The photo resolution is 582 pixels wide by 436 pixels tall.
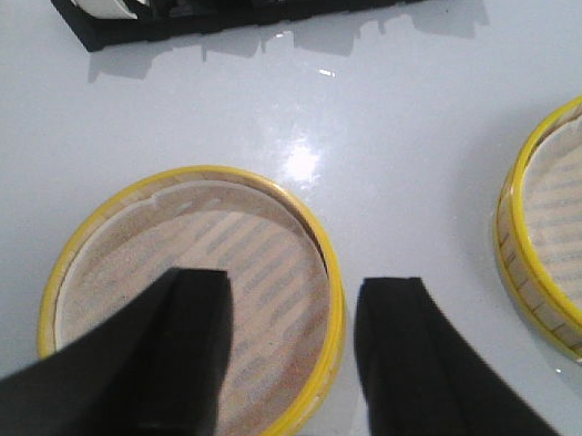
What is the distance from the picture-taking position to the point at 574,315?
13.73 inches

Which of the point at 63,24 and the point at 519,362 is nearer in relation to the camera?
the point at 519,362

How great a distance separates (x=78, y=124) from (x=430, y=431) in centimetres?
53.8

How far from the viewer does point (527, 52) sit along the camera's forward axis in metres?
0.502

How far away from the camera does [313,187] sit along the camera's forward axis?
0.486 metres

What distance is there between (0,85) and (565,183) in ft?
1.815

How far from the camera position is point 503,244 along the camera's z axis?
16.04 inches

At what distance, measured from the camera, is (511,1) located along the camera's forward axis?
52.6cm

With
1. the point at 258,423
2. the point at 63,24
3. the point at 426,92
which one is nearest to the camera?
the point at 258,423

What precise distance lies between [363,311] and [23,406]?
59 mm

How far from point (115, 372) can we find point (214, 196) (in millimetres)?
388

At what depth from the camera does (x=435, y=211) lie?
45.9cm

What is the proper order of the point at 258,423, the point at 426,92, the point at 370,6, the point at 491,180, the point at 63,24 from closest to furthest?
1. the point at 258,423
2. the point at 491,180
3. the point at 426,92
4. the point at 370,6
5. the point at 63,24

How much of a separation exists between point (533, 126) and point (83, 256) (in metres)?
0.395

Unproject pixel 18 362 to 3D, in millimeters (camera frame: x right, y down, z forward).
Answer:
(-226, 119, 465)

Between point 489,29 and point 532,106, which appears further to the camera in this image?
point 489,29

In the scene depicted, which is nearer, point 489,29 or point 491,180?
point 491,180

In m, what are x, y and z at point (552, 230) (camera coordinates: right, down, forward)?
(0.195, 0.009, 0.407)

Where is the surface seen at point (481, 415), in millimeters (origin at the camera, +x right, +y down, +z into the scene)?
(26, 27, 76)

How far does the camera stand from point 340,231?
0.468 meters

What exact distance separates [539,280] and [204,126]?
323 mm

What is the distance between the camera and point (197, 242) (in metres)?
0.458

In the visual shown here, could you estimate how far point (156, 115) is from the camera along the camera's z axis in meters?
0.535
